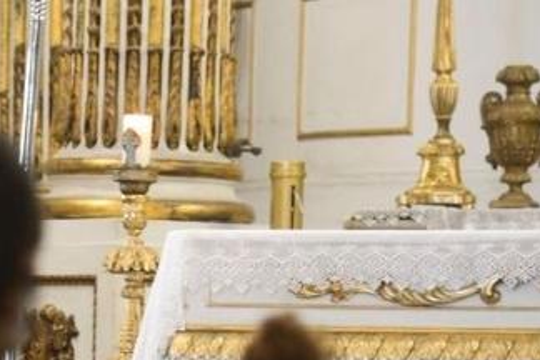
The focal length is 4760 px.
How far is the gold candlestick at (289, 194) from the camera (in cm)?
1726.4
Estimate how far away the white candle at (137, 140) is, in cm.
1529.9
